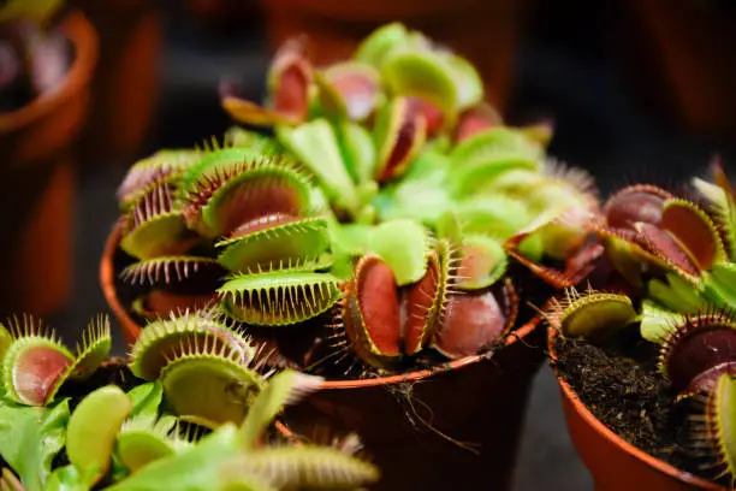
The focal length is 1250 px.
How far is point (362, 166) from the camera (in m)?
0.284
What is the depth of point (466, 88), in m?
0.301
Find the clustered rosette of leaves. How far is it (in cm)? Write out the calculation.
Position in the image: (364, 205)
Edge pixels: (123, 208), (595, 205)
Apparent size = √((595 - 123)² + (208 - 205)²) = 472 px
Real size ≈ 9.8 cm
Distance from the camera = focal length · real size / apparent size = 1250 · 9.8 / 472 = 26.0 cm
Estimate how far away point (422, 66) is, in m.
0.292
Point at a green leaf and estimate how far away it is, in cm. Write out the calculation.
Position in the image: (96, 431)
Edge pixels: (82, 474), (112, 385)
Apparent size = √((112 - 82)² + (474 - 385)²) = 94 px
Real size ≈ 1.6 cm
Distance from the camera = focal length · real size / apparent size = 1250 · 1.6 / 94 = 21.3 cm
